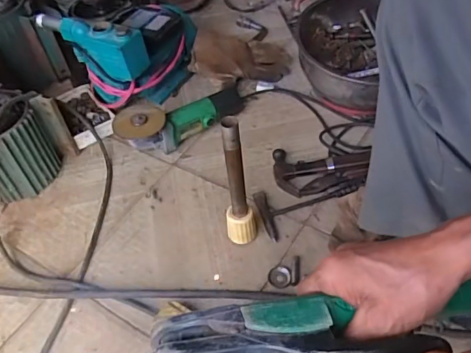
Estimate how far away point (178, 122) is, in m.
0.896
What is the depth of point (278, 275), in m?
0.720
